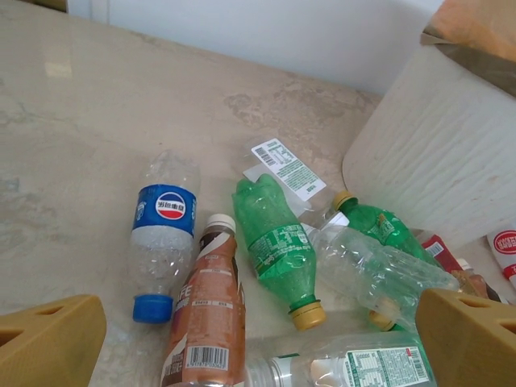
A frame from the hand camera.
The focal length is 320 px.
### If a reach ended at the blue-label bottle seen at column 164, row 234 instead of the green bottle seen at column 278, row 246, which way must the arm go to fix it, left or right?
right

### If a finger tracing straight across the picture must touch the green bottle seen at column 278, row 246 before the blue-label bottle seen at column 164, row 234, does it start from the right or left?
right

